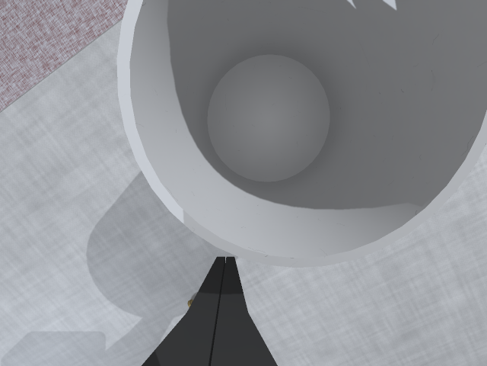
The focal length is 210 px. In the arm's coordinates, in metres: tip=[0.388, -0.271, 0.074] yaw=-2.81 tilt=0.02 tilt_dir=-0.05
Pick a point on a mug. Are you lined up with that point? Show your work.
Mug: pixel (303, 117)
Spot straight below the gripper: (231, 226)
Gap right in the picture: about 0.051 m
Gap up in the picture: about 0.081 m
Picture right, in the arm's axes = (cos(yaw), sin(yaw)) = (cos(-2.81), sin(-2.81)) = (-0.946, -0.326)
Picture up, in the arm's axes = (-sin(yaw), cos(yaw)) = (0.326, -0.946)
Move = gap right * picture right + gap up * picture up = 0.051 * (-0.946, -0.326) + 0.081 * (0.326, -0.946) = (-0.022, -0.093) m
Goal = tip + move = (0.388, -0.271) + (-0.022, -0.093) = (0.366, -0.364) m
Length of the move = sqrt((-0.022)^2 + (-0.093)^2) = 0.096 m
Lined up (within 0.02 m)? 0.096 >= 0.02, so no
